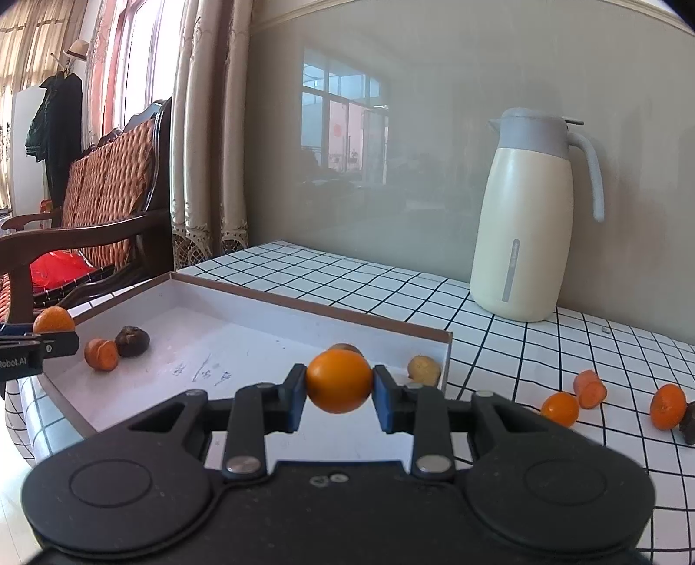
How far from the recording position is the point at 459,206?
50.1cm

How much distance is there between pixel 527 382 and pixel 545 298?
0.155 metres

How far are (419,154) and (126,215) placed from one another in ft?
2.635

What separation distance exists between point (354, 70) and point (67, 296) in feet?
2.815

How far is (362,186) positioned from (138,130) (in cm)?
76.7

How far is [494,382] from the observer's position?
0.275 meters

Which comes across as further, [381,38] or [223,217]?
[223,217]

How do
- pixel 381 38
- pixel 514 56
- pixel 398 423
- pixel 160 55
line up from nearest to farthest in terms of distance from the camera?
pixel 398 423 → pixel 514 56 → pixel 381 38 → pixel 160 55

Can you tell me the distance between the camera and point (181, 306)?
377 mm

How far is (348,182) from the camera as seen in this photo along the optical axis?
60.4 centimetres

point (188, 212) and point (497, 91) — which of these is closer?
point (497, 91)

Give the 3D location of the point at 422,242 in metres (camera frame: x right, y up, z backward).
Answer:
(0.143, 0.097, -0.557)

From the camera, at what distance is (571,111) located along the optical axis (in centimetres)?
34.3

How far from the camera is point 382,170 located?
1.832ft

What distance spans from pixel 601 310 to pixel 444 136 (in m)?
0.393

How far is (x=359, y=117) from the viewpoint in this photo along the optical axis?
548mm

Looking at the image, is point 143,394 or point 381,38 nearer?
point 143,394

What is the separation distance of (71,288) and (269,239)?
59.8cm

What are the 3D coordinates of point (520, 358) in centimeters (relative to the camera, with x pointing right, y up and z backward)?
(19.4, -6.7, -30.9)

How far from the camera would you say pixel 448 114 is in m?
0.459

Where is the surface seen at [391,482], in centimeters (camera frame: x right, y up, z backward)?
(0.9, -3.4, -5.3)

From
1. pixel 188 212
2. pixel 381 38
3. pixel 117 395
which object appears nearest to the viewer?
pixel 117 395

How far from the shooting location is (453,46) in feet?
1.330
